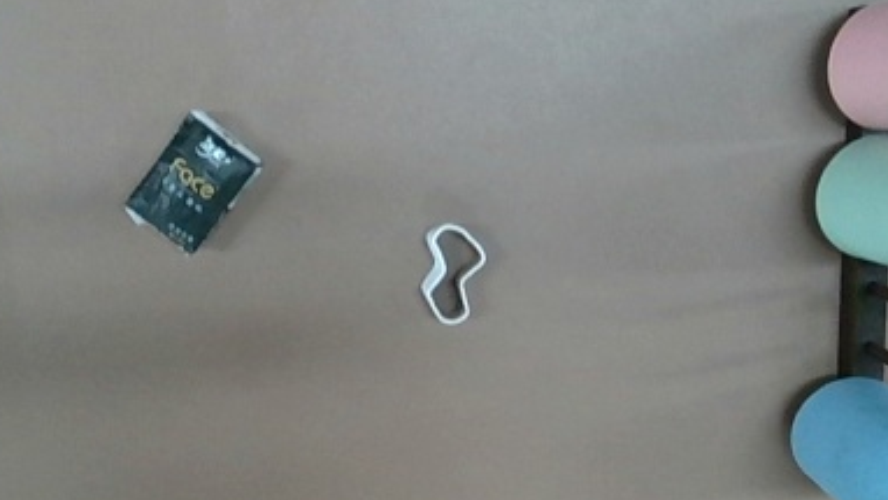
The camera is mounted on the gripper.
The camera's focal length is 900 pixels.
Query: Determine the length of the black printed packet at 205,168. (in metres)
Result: 0.08 metres.
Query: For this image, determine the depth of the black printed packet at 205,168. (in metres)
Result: 0.57 metres.
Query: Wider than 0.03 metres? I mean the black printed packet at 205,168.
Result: Yes.
